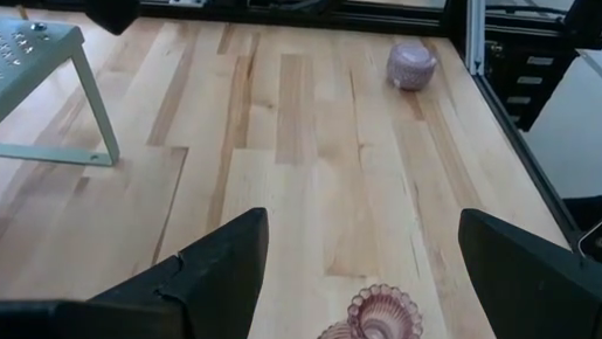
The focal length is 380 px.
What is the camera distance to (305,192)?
0.36 metres

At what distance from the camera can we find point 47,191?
349 millimetres

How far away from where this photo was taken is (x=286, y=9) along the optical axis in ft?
1.89

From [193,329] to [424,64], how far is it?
18.34 inches

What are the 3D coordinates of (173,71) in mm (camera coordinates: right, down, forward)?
(-159, -123, 486)

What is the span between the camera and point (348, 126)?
0.43m

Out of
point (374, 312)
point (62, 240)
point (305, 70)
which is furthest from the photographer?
point (305, 70)

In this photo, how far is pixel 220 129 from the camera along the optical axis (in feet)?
1.37

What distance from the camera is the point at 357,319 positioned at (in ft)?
0.63

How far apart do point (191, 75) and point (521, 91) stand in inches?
22.42

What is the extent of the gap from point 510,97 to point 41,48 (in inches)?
27.27

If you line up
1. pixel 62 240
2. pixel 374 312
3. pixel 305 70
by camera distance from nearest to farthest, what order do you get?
pixel 374 312 → pixel 62 240 → pixel 305 70

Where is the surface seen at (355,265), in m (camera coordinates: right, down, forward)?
(0.046, 0.079, 0.312)

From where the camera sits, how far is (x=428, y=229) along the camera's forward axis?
34.0cm

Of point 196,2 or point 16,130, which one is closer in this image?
point 16,130

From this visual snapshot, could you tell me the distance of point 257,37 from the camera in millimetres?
558

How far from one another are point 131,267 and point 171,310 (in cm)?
27.5

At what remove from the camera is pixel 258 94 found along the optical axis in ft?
1.53

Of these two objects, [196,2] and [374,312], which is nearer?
[374,312]

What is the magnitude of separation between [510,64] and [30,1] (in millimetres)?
658

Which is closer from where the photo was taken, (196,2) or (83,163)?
(83,163)

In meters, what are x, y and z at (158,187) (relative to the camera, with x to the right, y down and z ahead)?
(-0.130, 0.016, 0.358)

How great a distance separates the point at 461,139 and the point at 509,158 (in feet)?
0.18
